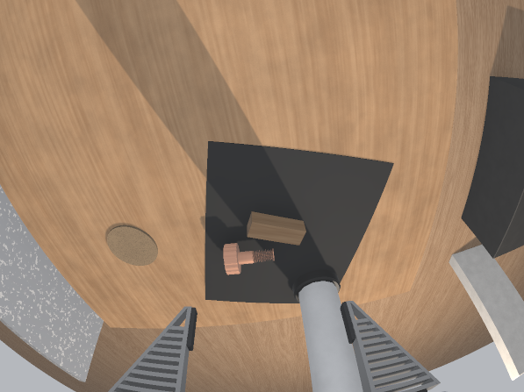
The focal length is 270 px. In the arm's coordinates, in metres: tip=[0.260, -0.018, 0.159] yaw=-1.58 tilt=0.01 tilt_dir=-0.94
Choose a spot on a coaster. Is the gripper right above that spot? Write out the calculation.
Coaster: at (132, 244)
Spot straight below the gripper: (254, 131)
Error right in the image ~ -0.202 m
Error up in the image ~ -0.185 m
Image right, in the arm's axes = (cos(yaw), sin(yaw)) = (cos(-1.58), sin(-1.58)) = (-0.009, -1.000)
Image up, in the arm's axes = (-sin(yaw), cos(yaw)) = (1.000, -0.009)
Move = error right * image right + error up * image up = -0.202 * (-0.009, -1.000) + (-0.185) * (1.000, -0.009) = (-0.183, 0.204) m
Target = tip + move = (0.260, -0.018) + (-0.183, 0.204) = (0.077, 0.186) m
Distance to move = sqrt((-0.183)**2 + 0.204**2) = 0.274 m
Lined up (within 0.02 m)? 0.274 >= 0.02, so no
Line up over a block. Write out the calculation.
Block: at (276, 228)
Spot straight below the gripper: (254, 131)
Error right in the image ~ 0.030 m
Error up in the image ~ -0.133 m
Image right, in the arm's axes = (cos(yaw), sin(yaw)) = (cos(-1.58), sin(-1.58)) = (-0.009, -1.000)
Image up, in the arm's axes = (-sin(yaw), cos(yaw)) = (1.000, -0.009)
Move = error right * image right + error up * image up = 0.030 * (-0.009, -1.000) + (-0.133) * (1.000, -0.009) = (-0.133, -0.029) m
Target = tip + move = (0.260, -0.018) + (-0.133, -0.029) = (0.127, -0.047) m
Distance to move = sqrt((-0.133)**2 + (-0.029)**2) = 0.136 m
Lined up to begin with (within 0.02 m)? 0.136 >= 0.02, so no
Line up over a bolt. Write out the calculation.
Bolt: at (242, 258)
Spot straight below the gripper: (254, 131)
Error right in the image ~ -0.018 m
Error up in the image ~ -0.184 m
Image right, in the arm's axes = (cos(yaw), sin(yaw)) = (cos(-1.58), sin(-1.58)) = (-0.009, -1.000)
Image up, in the arm's axes = (-sin(yaw), cos(yaw)) = (1.000, -0.009)
Move = error right * image right + error up * image up = -0.018 * (-0.009, -1.000) + (-0.184) * (1.000, -0.009) = (-0.184, 0.020) m
Target = tip + move = (0.260, -0.018) + (-0.184, 0.020) = (0.076, 0.002) m
Distance to move = sqrt((-0.184)**2 + 0.020**2) = 0.185 m
Lined up to begin with (within 0.02 m)? 0.185 >= 0.02, so no
